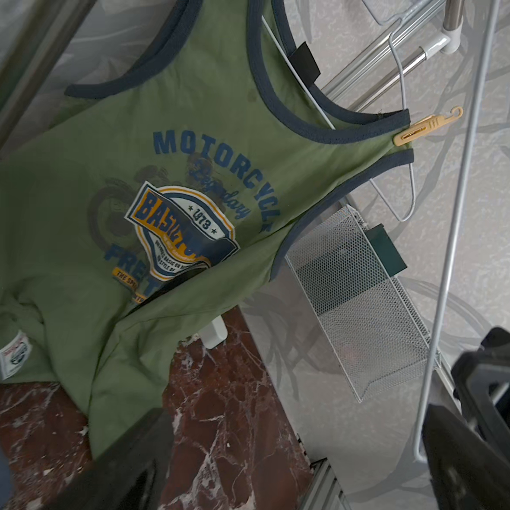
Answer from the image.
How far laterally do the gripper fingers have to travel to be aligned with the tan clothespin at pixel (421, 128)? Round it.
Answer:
Right by 6 inches.
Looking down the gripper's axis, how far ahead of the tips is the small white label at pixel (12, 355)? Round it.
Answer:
7 inches.
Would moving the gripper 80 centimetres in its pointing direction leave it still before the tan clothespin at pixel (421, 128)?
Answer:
No.
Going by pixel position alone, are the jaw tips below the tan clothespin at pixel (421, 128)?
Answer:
Yes.
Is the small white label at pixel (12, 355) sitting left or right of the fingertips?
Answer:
Left.
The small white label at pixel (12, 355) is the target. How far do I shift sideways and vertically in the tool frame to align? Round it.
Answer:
Left by 12 inches / down by 6 inches.
